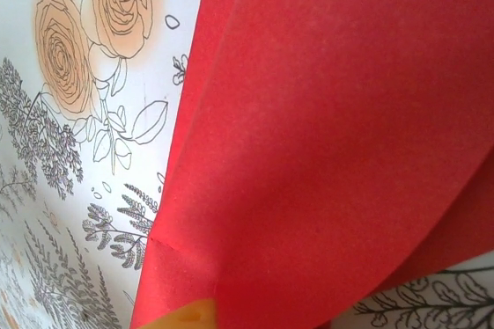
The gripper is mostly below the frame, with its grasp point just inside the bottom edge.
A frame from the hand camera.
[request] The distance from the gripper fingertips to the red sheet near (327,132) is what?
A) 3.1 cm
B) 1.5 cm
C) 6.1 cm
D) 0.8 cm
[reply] C)
